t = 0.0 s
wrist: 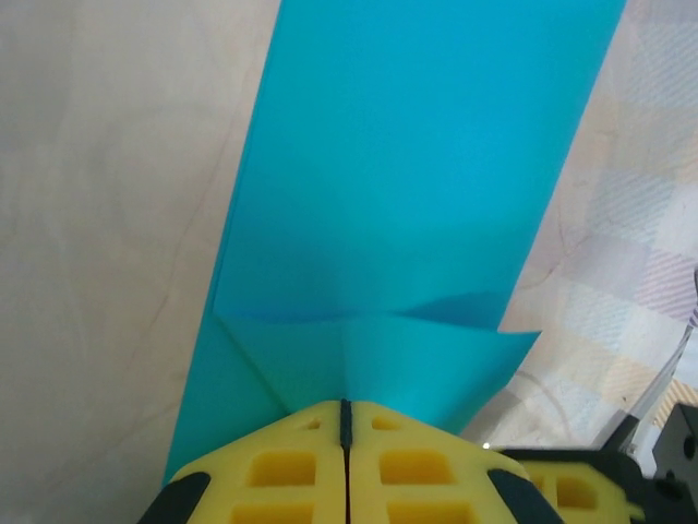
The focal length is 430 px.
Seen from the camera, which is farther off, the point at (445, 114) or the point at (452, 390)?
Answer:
point at (452, 390)
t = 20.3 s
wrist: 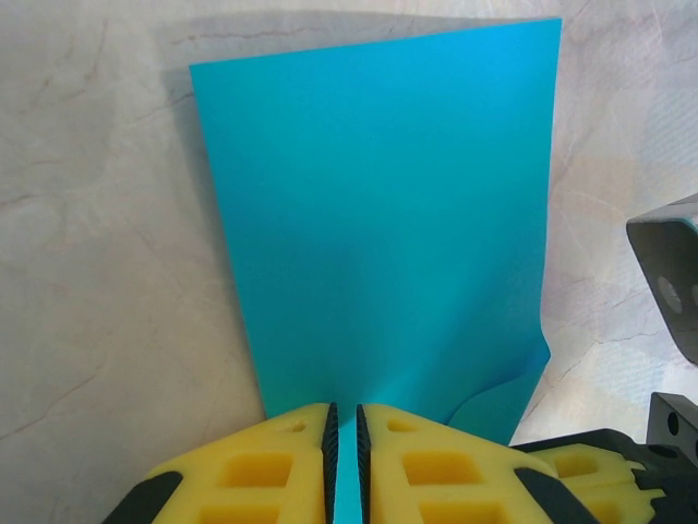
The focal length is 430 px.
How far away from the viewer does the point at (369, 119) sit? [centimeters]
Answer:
7.6
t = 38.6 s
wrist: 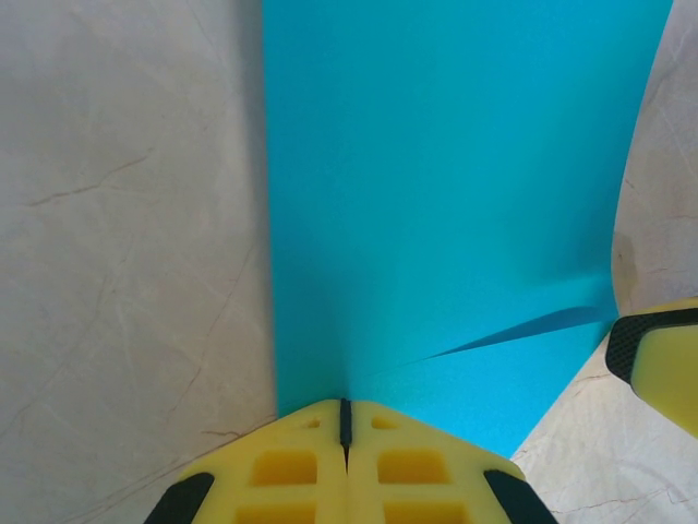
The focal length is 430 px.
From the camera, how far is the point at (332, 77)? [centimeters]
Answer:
7.3
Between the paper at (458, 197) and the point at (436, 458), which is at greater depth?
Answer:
paper at (458, 197)
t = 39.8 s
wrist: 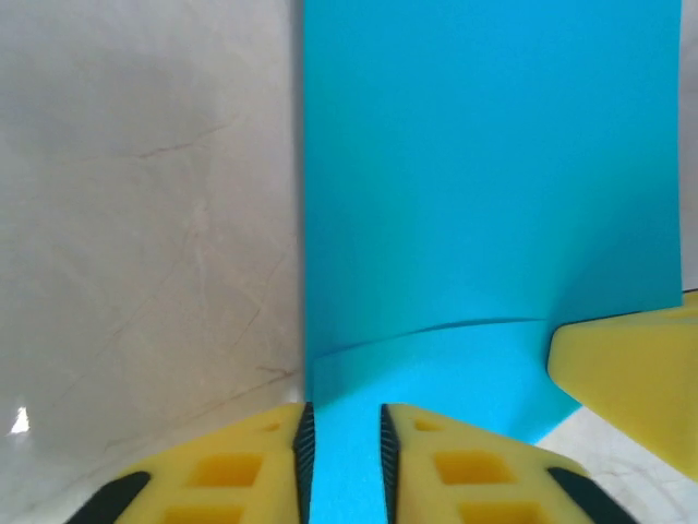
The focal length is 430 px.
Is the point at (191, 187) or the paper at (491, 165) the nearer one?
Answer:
point at (191, 187)
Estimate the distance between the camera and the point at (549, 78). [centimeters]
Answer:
10.7
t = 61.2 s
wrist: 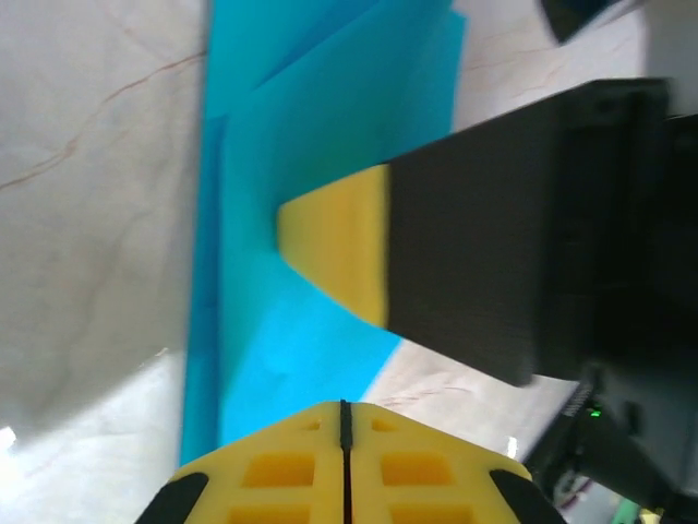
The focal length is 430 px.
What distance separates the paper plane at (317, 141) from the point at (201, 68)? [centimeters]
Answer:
3.6
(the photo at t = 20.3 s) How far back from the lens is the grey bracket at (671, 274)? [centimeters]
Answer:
10.5
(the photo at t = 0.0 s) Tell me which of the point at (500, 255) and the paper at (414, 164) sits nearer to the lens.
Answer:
paper at (414, 164)
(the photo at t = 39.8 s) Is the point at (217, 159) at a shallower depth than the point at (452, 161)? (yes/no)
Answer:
yes
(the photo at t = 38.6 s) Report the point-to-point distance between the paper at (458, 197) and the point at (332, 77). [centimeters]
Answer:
3.7
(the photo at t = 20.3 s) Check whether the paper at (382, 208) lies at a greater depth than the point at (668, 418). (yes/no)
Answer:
no
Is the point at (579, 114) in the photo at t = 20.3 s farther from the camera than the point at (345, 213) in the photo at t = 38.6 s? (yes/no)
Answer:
yes
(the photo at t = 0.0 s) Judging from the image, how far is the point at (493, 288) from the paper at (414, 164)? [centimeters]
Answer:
5.7
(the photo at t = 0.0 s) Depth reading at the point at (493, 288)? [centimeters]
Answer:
12.4
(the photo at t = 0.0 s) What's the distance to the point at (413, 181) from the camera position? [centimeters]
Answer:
8.4
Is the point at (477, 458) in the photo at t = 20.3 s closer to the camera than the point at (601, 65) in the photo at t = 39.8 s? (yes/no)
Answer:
yes
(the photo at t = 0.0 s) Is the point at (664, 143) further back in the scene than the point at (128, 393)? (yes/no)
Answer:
yes
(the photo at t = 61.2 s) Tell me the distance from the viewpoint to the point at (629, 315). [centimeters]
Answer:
8.4
